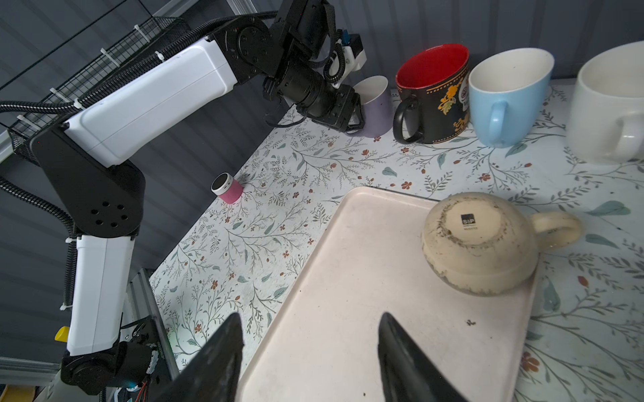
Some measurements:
[request] What's the camera's distance to the surface at (218, 339)? Round it.
[reply] 8 centimetres.
[request] Can you measure the lavender mug at pixel (375, 104) to the surface at (313, 247)? Round it.
[reply] 27 centimetres.
[request] The surface at (477, 356) vs the lavender mug at pixel (375, 104), which is nearer the lens?
[reply] The surface at (477, 356).
